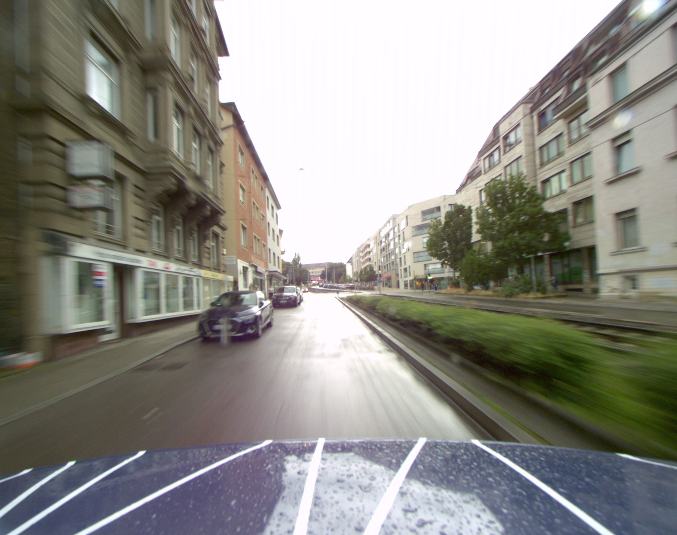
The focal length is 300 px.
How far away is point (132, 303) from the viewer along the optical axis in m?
8.32

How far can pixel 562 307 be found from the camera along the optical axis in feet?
63.6

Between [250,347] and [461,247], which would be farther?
[461,247]

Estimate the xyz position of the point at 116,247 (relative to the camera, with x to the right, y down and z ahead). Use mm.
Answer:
(-6365, -572, 8232)

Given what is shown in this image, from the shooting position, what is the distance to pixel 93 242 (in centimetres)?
736

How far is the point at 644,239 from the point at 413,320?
17.6 m

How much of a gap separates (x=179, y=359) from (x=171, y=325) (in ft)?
15.1

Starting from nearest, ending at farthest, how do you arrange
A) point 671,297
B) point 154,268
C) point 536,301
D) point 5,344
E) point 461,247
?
point 5,344 < point 154,268 < point 671,297 < point 536,301 < point 461,247

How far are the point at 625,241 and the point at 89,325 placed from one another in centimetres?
2550

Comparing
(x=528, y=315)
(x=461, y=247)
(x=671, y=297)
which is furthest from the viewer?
(x=461, y=247)

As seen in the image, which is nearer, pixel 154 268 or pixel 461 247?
pixel 154 268

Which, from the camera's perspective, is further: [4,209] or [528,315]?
[528,315]

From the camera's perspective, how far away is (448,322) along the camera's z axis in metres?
6.01

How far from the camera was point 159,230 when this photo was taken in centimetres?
1101

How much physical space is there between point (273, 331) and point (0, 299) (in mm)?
7084

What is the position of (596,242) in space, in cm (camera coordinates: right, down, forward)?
(1831, -170, 2273)

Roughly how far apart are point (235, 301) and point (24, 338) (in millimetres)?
4987

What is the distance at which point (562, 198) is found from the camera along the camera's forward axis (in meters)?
26.7

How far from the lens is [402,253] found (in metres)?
75.5

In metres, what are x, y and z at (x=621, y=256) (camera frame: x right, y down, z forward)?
(15.99, -0.51, 18.09)

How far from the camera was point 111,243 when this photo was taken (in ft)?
27.2

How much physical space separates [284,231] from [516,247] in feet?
157

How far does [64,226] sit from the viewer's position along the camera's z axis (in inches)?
257
